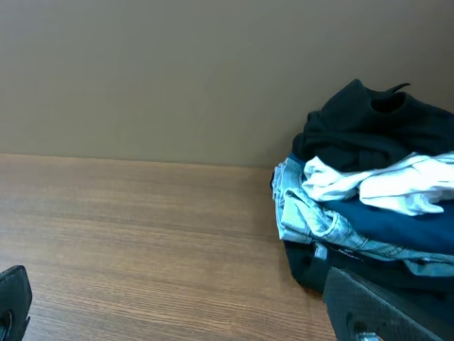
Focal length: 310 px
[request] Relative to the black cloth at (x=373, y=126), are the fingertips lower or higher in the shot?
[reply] Lower.
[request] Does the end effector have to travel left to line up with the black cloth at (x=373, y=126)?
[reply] No.
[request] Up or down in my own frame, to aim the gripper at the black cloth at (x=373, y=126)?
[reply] down
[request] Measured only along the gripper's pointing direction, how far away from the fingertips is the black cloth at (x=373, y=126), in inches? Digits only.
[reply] 10.7
